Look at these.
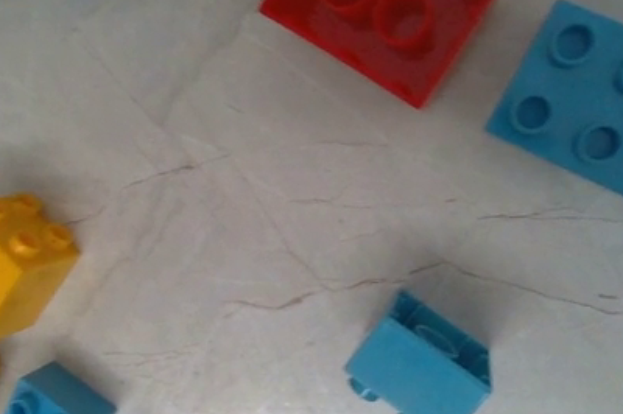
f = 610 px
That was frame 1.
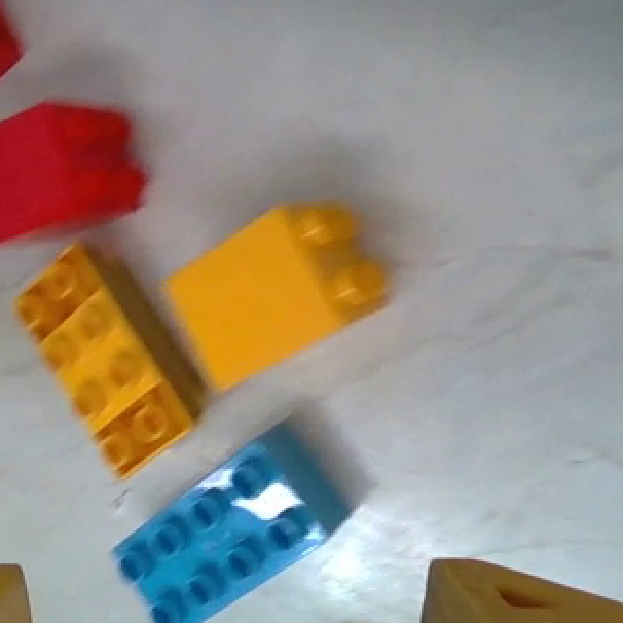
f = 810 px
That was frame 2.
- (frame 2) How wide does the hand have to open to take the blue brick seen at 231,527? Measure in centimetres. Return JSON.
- {"estimate_cm": 3.1}
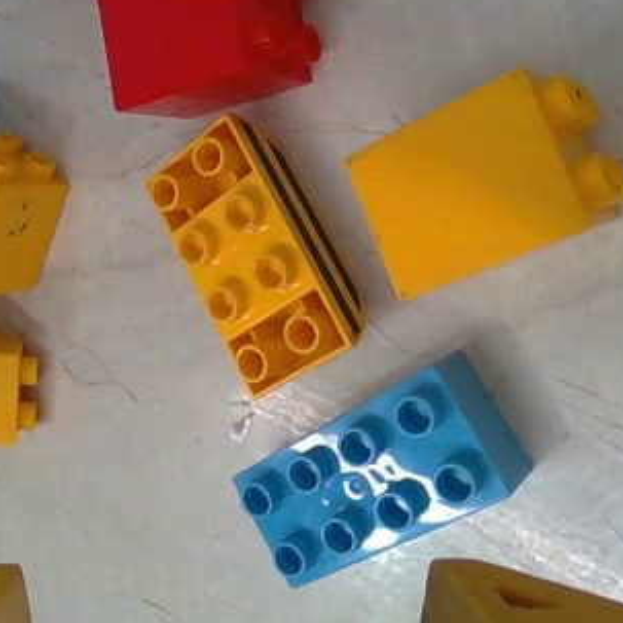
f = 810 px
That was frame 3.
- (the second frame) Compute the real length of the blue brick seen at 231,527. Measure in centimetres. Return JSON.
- {"estimate_cm": 6.6}
